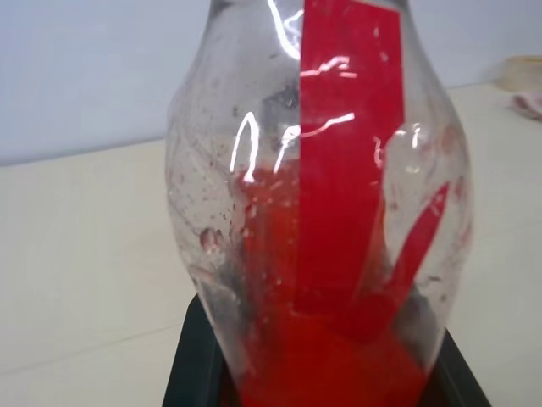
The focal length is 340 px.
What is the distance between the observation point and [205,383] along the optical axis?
0.059m

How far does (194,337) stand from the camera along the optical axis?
6.5 cm

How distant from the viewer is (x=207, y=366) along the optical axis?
6.0cm

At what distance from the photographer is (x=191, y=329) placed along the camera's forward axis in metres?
0.066

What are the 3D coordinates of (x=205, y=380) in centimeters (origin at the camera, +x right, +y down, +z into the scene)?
(-1.1, 3.1, 5.9)

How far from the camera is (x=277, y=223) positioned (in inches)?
6.55

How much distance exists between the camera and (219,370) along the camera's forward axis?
0.060 meters

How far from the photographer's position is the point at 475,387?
0.063 meters

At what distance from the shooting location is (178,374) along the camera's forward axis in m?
0.061

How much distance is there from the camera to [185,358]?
2.45 inches
